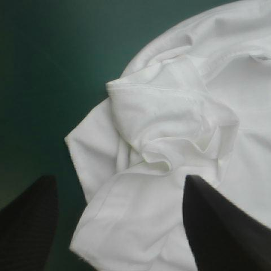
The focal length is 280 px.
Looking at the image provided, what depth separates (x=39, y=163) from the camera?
304 mm

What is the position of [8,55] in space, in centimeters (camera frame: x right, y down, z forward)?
(-14.1, -9.0, 30.1)

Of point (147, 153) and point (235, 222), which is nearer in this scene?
point (235, 222)

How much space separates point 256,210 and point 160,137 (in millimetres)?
135

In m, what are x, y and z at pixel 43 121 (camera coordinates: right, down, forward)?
(-0.102, -0.015, 0.304)

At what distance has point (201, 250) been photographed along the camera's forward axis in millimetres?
101

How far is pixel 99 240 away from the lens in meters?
0.26

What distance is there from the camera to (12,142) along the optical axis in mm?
303

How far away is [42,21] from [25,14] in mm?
21

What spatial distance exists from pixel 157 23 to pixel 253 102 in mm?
135

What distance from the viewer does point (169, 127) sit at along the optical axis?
0.27 metres

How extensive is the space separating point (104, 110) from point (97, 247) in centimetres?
13.6

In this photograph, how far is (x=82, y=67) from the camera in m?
0.30

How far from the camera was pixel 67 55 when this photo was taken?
0.996 feet

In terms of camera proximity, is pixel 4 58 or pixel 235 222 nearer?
pixel 235 222

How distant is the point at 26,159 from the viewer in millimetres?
304

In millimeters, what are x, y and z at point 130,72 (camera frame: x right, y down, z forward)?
(-6, -68, 298)

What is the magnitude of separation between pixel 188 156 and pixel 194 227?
0.607ft

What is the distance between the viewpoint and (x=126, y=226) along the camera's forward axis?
271 millimetres

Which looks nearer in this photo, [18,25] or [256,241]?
[256,241]

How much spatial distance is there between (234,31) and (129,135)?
0.539ft
